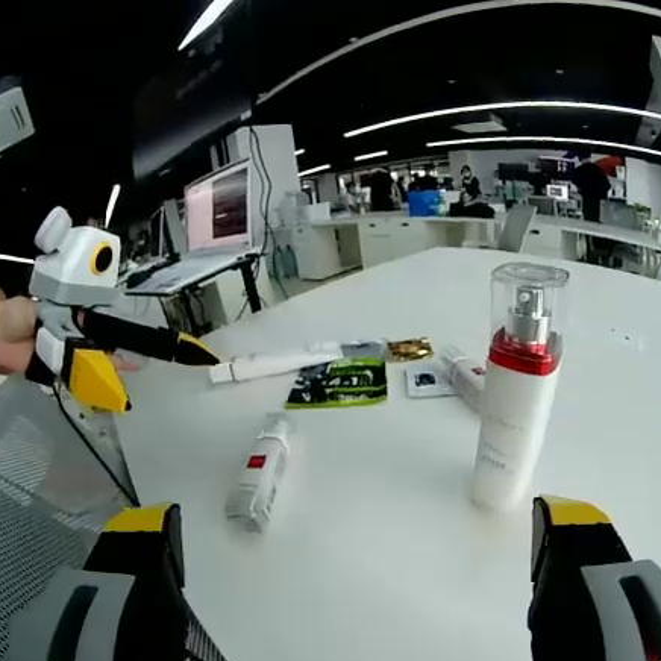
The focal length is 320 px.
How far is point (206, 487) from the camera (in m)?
0.263
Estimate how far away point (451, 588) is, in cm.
15.9
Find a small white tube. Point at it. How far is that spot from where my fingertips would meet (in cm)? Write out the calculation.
Where the fingertips would meet: at (382, 496), depth ≈ 12.8 cm
Small white tube: at (255, 364), depth ≈ 42.5 cm
Ahead = object depth - fingertip depth = 42.5 - 12.8 = 29.7 cm
Right of the fingertips ≈ -14.8 cm
Down from the fingertips ≈ -5.6 cm
Total distance = √(ahead² + right² + down²) = √(29.7² + (-14.8)² + (-5.6)²) = 33.7 cm
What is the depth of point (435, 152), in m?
4.959
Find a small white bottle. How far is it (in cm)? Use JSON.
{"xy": [528, 340], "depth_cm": 14.5}
